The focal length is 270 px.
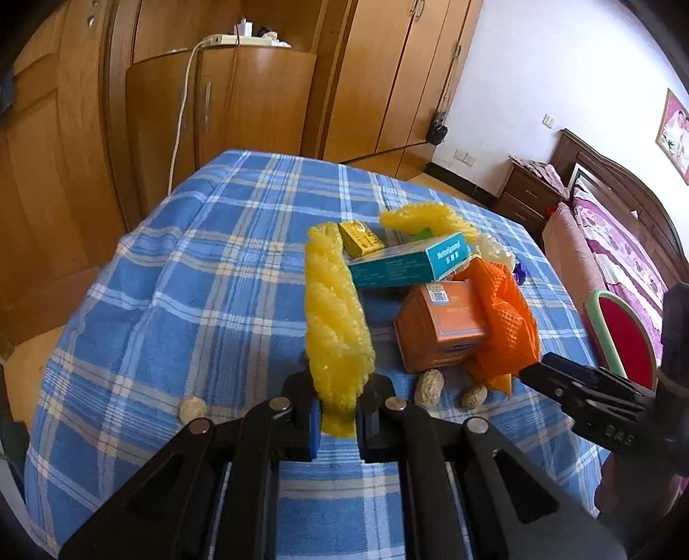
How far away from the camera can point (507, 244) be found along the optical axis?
343 millimetres

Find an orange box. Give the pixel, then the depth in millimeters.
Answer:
(439,332), 137 millimeters

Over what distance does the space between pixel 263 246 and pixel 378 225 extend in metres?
0.132

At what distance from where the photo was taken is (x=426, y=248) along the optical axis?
13.9 centimetres

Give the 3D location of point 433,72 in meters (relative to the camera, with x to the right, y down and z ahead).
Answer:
(0.524, -1.201, 1.070)

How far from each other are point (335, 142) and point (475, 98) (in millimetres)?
1603

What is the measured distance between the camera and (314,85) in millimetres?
649

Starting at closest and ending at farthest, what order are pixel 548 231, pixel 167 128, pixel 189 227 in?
pixel 189 227, pixel 167 128, pixel 548 231

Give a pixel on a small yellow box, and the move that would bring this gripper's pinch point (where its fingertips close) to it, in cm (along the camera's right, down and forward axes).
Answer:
(360, 237), offset (1.7, -7.8, 10.7)

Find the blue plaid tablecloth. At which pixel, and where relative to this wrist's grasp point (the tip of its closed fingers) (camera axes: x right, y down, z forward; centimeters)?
(194,276), offset (-11.4, -4.2, 5.3)

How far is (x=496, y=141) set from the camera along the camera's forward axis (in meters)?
1.621

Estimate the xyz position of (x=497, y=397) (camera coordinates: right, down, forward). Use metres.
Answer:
(0.121, 0.087, 0.166)

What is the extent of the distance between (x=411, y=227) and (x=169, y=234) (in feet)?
0.742

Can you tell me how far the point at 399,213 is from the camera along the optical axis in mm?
234

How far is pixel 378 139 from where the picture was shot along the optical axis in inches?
42.06

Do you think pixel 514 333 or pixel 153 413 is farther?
pixel 514 333

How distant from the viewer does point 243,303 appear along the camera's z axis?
0.181 m

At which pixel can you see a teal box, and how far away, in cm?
[409,261], 14.8 cm

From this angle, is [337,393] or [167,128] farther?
[167,128]

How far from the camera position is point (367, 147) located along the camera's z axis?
1.025 m

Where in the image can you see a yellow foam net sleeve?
[334, 319]

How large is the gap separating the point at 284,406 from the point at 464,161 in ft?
7.729
